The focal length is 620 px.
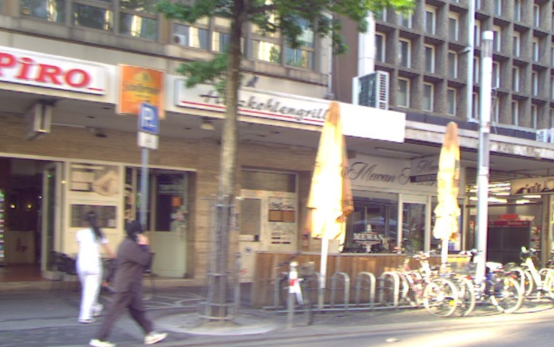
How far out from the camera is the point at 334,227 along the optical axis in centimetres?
1061

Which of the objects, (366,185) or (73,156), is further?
(366,185)

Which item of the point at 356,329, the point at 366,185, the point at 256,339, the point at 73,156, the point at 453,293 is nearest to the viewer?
the point at 256,339

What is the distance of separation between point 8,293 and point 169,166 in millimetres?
4406

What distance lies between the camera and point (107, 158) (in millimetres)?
12696

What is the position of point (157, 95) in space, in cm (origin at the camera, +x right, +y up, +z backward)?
(-201, 124, -1053)

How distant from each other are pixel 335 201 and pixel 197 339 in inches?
144

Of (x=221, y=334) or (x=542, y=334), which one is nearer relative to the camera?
(x=221, y=334)

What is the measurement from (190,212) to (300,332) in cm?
568

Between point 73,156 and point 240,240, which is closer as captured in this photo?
point 73,156

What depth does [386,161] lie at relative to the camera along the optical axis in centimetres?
1693

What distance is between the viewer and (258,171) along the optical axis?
50.0 ft

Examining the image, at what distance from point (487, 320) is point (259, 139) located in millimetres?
6628

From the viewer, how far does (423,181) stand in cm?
1762

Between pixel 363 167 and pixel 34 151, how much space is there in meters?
8.25

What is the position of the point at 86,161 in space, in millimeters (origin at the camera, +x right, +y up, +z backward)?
(-3854, 227, -12546)

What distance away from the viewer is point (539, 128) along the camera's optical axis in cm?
1904

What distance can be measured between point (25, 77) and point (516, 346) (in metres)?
7.96

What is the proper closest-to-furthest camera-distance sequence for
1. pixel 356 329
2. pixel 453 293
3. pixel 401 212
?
1. pixel 356 329
2. pixel 453 293
3. pixel 401 212

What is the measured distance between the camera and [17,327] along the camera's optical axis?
8.21 meters

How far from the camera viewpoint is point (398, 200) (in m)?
17.0

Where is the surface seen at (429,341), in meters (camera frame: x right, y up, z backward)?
(2.08, -2.20, -8.32)

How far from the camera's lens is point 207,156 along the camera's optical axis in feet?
45.7
